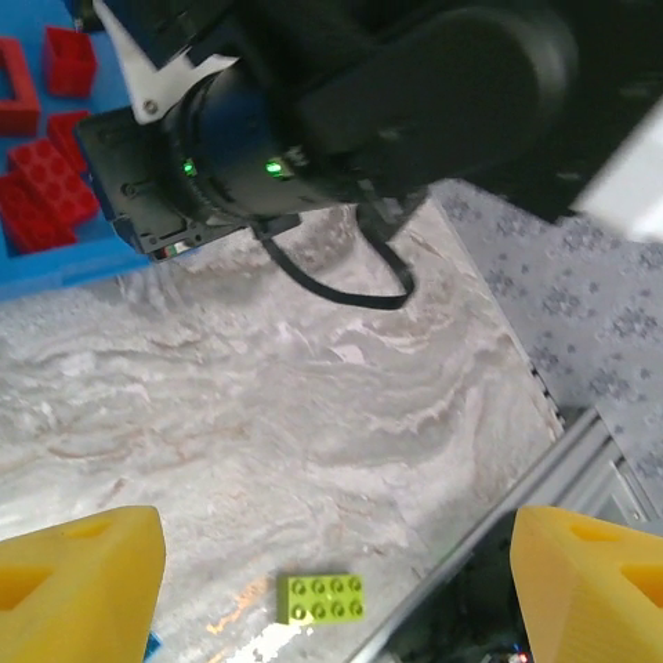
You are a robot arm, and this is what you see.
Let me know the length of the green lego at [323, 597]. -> 6.7 cm
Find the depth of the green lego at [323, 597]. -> 39.4 cm
